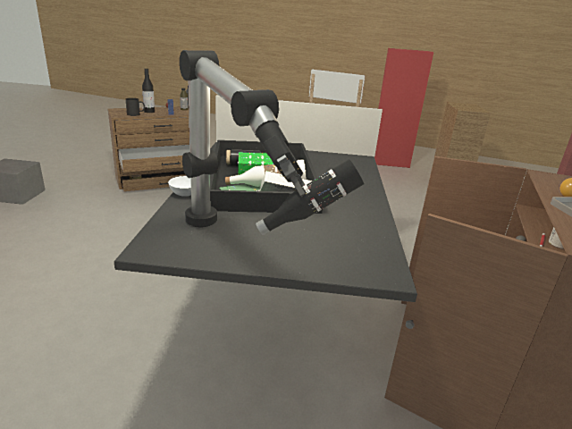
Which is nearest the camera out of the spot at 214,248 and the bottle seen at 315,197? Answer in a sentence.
I'd say the bottle seen at 315,197.
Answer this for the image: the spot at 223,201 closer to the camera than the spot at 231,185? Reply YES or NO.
YES.
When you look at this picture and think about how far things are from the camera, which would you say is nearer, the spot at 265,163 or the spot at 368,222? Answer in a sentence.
The spot at 368,222 is nearer the lens.
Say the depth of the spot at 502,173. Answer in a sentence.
That's 1.71 meters.
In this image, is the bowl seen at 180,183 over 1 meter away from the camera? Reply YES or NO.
YES.
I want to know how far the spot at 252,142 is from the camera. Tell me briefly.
1.96 meters.
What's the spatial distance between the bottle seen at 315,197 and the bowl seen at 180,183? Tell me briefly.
~0.89 meters
